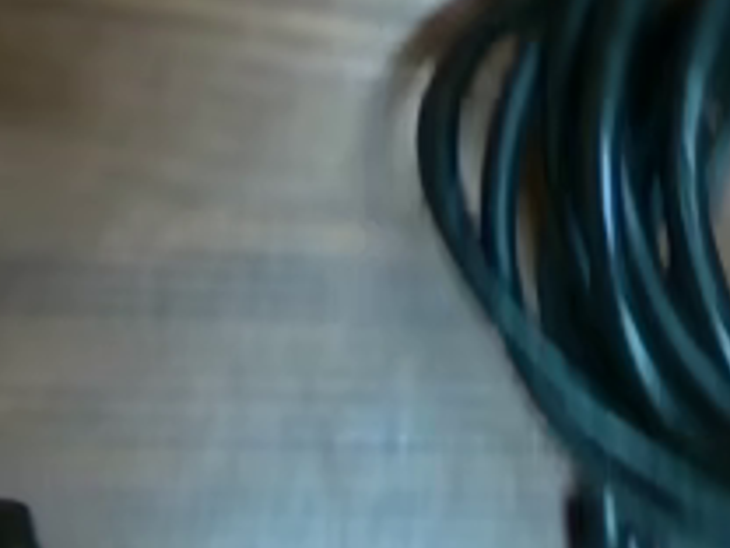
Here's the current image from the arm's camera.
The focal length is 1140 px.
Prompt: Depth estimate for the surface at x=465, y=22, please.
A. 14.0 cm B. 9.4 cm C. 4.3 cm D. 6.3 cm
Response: A. 14.0 cm

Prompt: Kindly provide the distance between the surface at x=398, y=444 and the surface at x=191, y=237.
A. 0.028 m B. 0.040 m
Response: B. 0.040 m

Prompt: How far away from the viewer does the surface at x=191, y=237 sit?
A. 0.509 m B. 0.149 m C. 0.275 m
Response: B. 0.149 m

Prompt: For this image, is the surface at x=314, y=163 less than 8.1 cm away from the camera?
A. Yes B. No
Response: B. No

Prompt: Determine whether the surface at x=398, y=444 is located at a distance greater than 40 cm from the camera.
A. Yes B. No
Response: B. No

